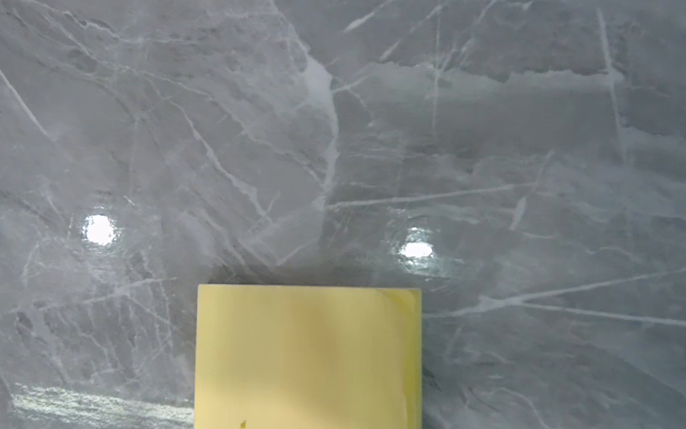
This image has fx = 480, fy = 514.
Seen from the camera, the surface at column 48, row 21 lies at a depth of 0.185m.
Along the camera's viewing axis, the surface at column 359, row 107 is 0.178m out.
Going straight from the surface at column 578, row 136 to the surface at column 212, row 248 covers 0.134m.
